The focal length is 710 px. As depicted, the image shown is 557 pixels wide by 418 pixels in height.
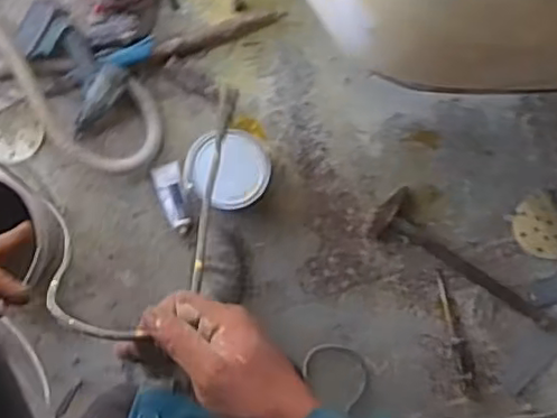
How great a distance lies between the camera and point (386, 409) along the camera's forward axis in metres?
1.50

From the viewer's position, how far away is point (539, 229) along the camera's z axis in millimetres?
1512

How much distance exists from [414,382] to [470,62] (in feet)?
2.76

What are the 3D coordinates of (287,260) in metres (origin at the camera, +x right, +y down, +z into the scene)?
(0.015, 0.106, 1.479)

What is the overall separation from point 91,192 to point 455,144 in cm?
74.9

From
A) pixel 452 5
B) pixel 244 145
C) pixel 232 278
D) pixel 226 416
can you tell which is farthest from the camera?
pixel 232 278

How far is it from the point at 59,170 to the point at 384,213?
2.193 feet

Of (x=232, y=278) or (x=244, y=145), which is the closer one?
(x=244, y=145)

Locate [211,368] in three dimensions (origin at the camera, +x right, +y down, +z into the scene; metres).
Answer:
(-0.047, 0.109, 0.486)

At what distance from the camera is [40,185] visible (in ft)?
4.66

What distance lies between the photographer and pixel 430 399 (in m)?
1.52

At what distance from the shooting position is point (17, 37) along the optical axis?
4.340 ft

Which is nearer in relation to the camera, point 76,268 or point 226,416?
point 226,416

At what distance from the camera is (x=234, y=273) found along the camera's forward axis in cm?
145.2

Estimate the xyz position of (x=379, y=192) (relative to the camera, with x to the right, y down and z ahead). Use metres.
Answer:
(0.201, -0.035, 1.495)

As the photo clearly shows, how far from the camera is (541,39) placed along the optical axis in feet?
2.58

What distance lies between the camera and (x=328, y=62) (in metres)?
1.49

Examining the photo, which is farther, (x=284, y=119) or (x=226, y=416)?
(x=284, y=119)

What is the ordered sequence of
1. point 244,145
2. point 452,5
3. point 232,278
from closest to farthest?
1. point 452,5
2. point 244,145
3. point 232,278

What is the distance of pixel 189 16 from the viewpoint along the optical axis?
4.780ft

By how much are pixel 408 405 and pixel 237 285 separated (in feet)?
1.41

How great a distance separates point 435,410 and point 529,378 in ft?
0.66

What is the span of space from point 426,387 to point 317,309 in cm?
27.4
